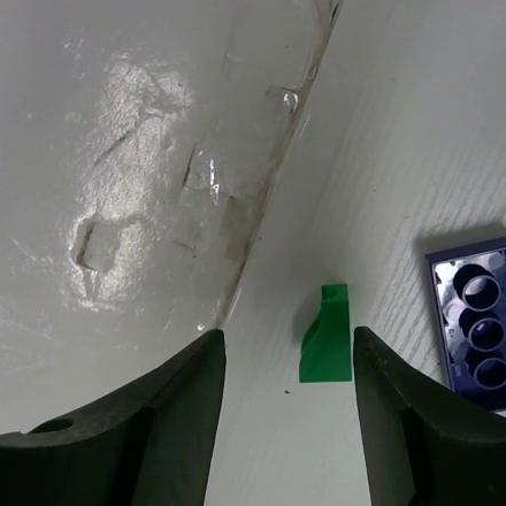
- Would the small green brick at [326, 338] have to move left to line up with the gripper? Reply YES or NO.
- YES
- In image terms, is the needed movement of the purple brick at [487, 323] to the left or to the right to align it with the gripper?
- Left
